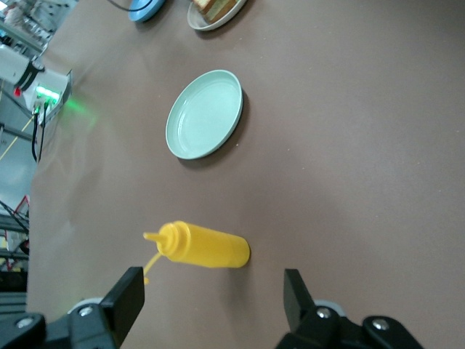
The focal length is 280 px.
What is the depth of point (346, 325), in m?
0.107
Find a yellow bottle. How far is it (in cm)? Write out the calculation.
Location: (186, 243)
Opposite edges: (192, 264), (201, 227)
Size in the image = √((201 − 192)² + (264 − 227)²) = 38 px
Actual size ≈ 4.5 cm
Depth = focal length × actual size / size in the image = 280 × 4.5 / 38 = 33.2 cm
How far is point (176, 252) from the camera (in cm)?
31.8
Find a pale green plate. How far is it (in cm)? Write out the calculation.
Location: (204, 116)
Opposite edges: (170, 149), (238, 81)
Size in the image = √((238 − 170)² + (149 − 81)²) = 96 px
Actual size ≈ 19.5 cm
Depth = focal length × actual size / size in the image = 280 × 19.5 / 96 = 56.9 cm
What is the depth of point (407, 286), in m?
0.301
